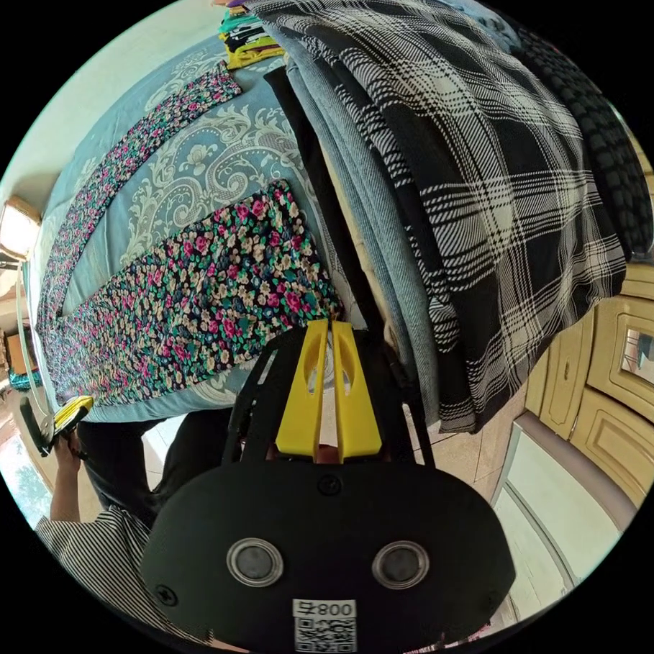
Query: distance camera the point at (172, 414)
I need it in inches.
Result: Approx. 9.4 in
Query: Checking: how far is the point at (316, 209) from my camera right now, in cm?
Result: Approx. 19.0 cm
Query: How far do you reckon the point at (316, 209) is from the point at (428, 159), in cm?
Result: Approx. 15.6 cm
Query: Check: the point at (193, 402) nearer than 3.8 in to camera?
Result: Nope
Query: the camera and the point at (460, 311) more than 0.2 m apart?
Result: Nope
